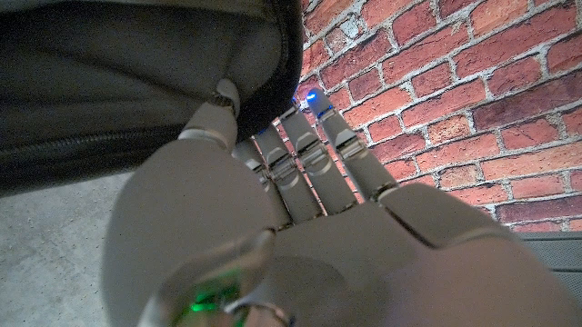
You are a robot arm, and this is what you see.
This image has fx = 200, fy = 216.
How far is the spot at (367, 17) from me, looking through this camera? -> 503 mm
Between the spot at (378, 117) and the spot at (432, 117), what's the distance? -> 133 mm
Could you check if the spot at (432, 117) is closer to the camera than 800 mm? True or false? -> true
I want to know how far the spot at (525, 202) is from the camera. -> 534 mm
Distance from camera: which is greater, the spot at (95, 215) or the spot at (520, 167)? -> the spot at (95, 215)
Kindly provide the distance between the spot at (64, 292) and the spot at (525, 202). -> 1410 mm
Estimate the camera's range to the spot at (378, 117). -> 599 mm
